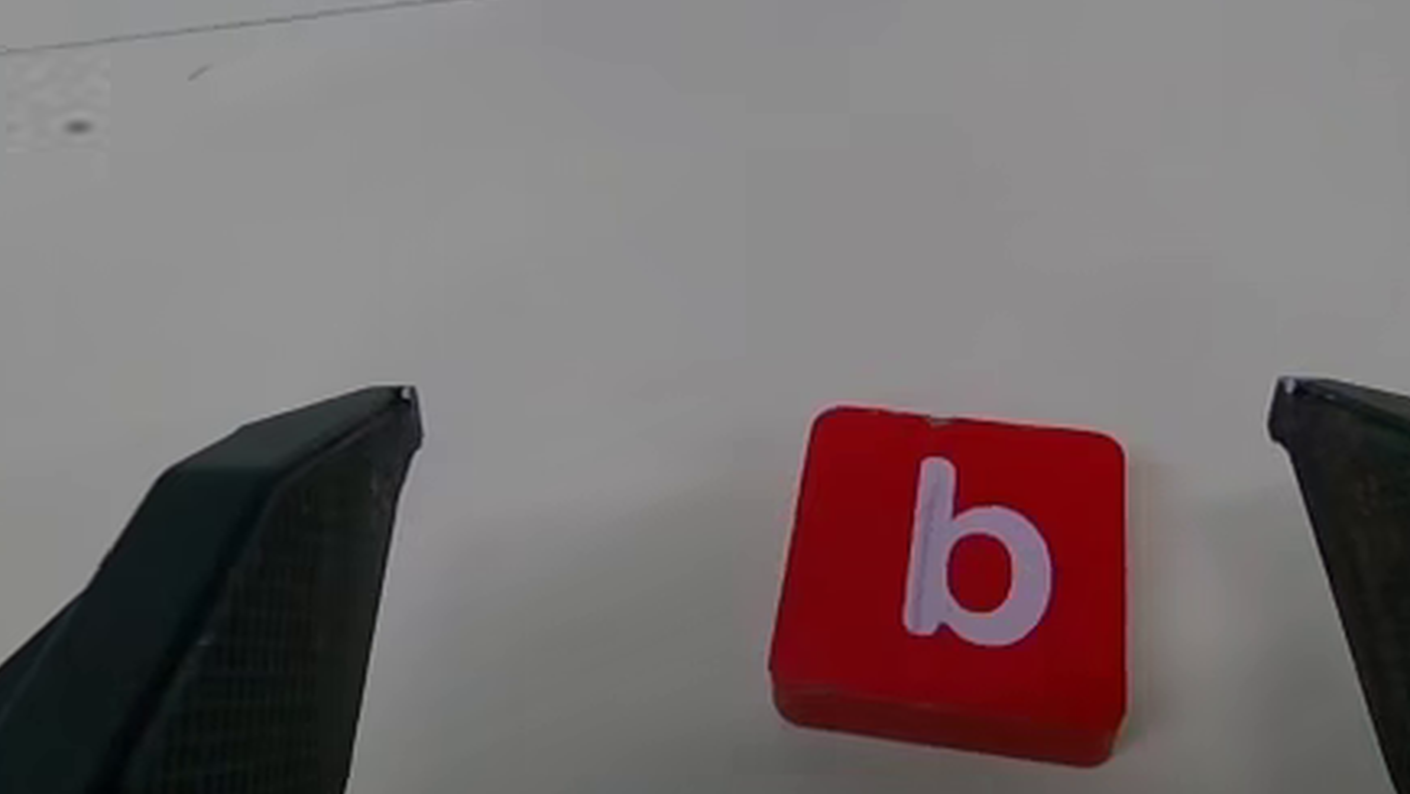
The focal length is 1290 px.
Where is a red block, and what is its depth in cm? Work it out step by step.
Pixel: (951, 614)
Edges: (790, 565), (1121, 602)
Size in pixels = √((1121 - 790)² + (602 - 565)²) = 333 px
Actual size ≈ 3.1 cm
Distance = focal length · actual size / size in pixels = 1290 · 3.1 / 333 = 12.0 cm
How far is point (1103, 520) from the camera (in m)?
0.126
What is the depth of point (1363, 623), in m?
0.090
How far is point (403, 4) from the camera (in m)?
0.219
